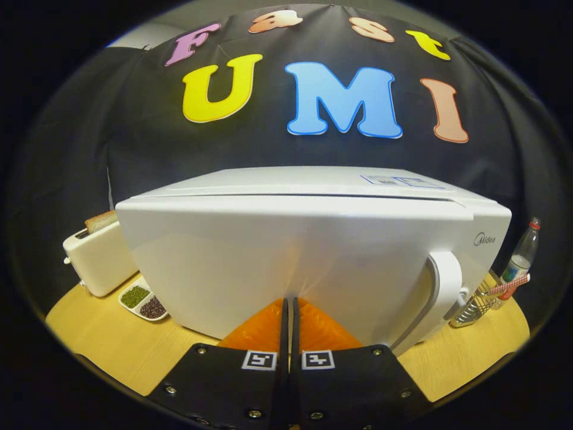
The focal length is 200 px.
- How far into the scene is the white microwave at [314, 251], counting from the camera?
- about 11.5 cm
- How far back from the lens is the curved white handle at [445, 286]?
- about 7.8 cm
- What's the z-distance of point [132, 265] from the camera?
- about 37.8 cm
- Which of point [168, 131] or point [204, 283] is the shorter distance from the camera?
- point [204, 283]
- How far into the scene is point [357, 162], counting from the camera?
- about 52.1 cm
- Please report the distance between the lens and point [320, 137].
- about 51.5 cm
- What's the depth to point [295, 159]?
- about 54.9 cm
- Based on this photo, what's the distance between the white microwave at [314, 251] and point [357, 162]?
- about 48.9 cm
